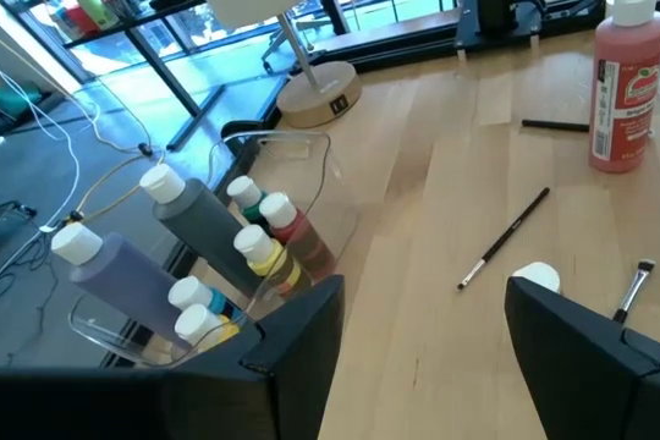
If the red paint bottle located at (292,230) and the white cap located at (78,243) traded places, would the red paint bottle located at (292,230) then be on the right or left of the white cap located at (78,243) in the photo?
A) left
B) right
A
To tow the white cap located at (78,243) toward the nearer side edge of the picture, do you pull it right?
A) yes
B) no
B
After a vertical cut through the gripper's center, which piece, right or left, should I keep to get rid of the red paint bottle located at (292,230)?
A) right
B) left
A
